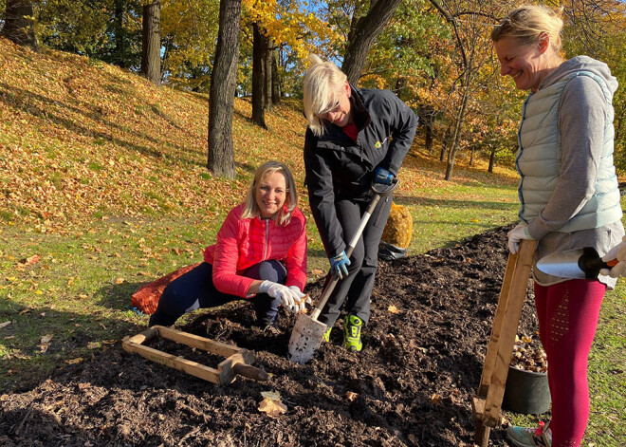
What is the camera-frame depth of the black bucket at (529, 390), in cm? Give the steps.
Edges: (503, 396), (550, 396)
True size across the view ≈ 28.4 cm
Apparent size = 550 − 503 = 47 px
Focal length ≈ 460 px
Depth = focal length × true size / apparent size = 460 × 28.4 / 47 = 278.0 cm
